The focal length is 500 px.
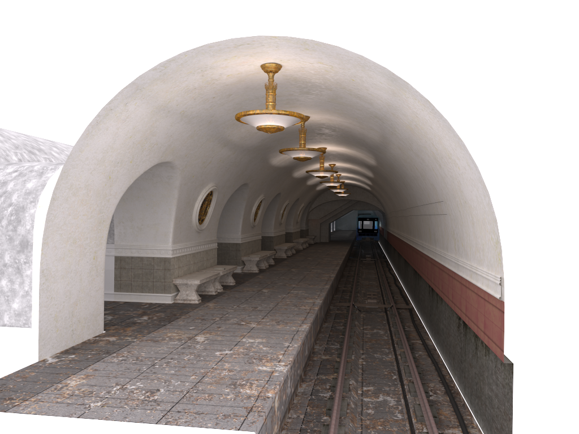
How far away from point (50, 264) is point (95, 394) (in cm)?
214

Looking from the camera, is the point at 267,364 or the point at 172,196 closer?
the point at 267,364

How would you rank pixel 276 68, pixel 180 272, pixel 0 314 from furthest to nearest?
pixel 180 272
pixel 0 314
pixel 276 68

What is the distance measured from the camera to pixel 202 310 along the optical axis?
32.4ft

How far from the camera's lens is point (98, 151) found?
6.85 meters

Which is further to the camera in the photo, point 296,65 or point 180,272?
point 180,272

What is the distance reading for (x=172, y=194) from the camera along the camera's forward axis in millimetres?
10351

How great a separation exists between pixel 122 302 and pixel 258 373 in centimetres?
573

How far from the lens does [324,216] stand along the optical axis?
35664mm

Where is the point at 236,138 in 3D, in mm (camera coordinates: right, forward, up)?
(-1149, 10900, 1715)

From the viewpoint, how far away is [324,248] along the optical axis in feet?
97.5

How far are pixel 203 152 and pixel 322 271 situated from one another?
8.17 meters

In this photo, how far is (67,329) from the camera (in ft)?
22.8

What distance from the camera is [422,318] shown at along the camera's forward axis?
558 inches

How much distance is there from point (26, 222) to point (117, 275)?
291 centimetres

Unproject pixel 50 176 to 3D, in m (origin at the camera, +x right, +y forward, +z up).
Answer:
(-4.13, 8.65, 0.70)

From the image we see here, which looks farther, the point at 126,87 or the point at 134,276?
the point at 134,276

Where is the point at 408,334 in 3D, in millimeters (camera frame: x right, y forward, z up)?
(2964, 12489, -2922)

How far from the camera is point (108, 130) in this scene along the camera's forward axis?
6733 mm

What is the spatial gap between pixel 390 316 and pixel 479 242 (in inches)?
337

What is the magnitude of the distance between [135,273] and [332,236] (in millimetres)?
37735

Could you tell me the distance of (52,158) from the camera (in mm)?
12073

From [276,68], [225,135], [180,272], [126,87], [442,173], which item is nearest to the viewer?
[126,87]
